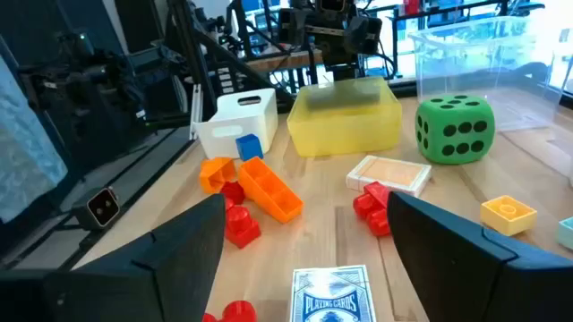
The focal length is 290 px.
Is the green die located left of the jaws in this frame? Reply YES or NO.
NO

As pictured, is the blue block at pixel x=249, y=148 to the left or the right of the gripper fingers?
Left

